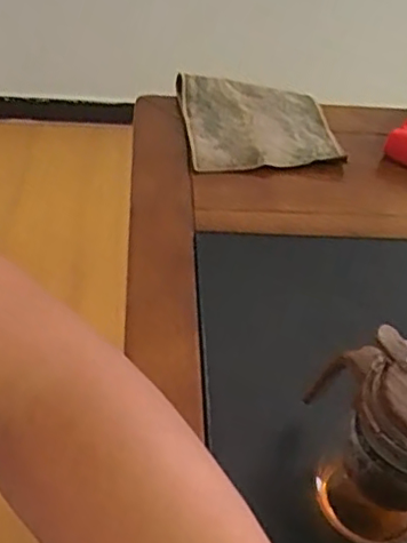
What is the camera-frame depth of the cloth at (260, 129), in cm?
81.7
